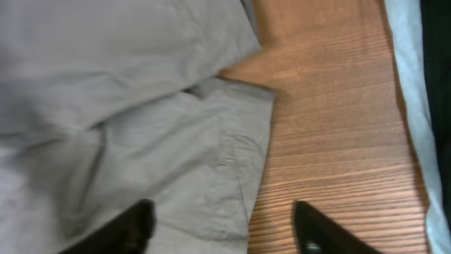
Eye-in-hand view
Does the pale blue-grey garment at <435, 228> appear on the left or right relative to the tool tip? right
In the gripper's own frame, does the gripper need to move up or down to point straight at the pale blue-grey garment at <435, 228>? down
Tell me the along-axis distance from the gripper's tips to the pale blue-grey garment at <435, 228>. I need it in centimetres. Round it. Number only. 11
